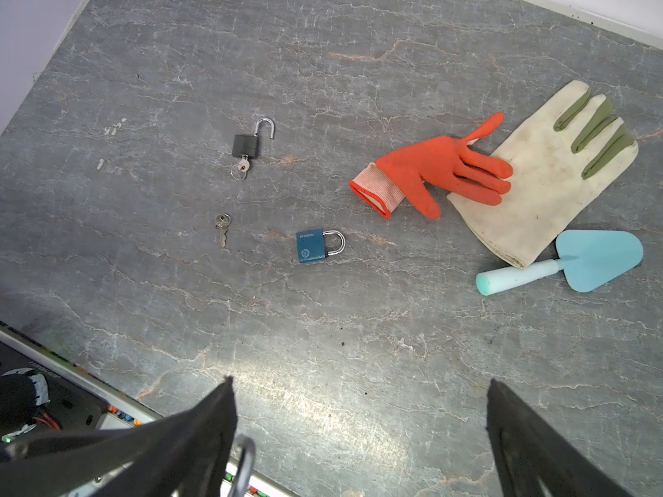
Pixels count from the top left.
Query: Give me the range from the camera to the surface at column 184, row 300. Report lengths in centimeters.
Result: 39.0 cm
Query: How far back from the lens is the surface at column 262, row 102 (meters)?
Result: 0.416 m
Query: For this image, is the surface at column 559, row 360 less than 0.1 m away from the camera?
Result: no
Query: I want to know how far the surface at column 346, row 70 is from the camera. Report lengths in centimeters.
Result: 40.5 cm
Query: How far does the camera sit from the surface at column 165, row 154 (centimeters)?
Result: 42.5 cm
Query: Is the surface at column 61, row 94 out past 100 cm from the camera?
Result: no
